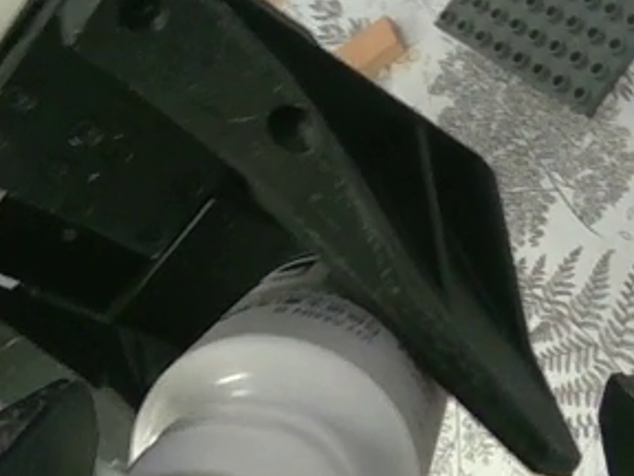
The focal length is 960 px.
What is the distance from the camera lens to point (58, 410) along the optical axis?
13.0cm

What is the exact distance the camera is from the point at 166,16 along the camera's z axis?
0.545 feet

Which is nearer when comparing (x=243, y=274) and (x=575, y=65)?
(x=243, y=274)

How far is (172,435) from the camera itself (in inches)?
5.53

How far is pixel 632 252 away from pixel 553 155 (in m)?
0.076

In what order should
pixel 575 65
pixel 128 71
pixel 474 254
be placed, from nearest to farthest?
pixel 128 71 < pixel 474 254 < pixel 575 65

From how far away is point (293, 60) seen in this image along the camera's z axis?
18.7 cm

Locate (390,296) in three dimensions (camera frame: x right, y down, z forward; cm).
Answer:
(1.3, 1.1, 17.2)

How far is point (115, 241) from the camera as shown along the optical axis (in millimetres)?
218

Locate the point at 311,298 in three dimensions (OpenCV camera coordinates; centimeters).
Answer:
(-0.1, 1.1, 17.4)

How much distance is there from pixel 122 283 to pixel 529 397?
98 mm

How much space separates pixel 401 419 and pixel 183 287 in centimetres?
8.2

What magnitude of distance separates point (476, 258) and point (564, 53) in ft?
1.210

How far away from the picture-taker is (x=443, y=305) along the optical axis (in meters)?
0.175

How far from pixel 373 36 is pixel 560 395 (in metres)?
0.269

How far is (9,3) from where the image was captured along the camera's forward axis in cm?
18.6

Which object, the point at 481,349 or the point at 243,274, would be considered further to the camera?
the point at 243,274

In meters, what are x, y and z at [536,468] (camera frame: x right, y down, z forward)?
(0.040, 0.042, 0.171)

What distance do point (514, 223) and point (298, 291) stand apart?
1.235 feet

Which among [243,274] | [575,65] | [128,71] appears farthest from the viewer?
[575,65]

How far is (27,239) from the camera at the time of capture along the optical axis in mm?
214

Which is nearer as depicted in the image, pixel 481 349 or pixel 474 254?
pixel 481 349

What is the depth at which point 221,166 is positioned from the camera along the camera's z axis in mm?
205
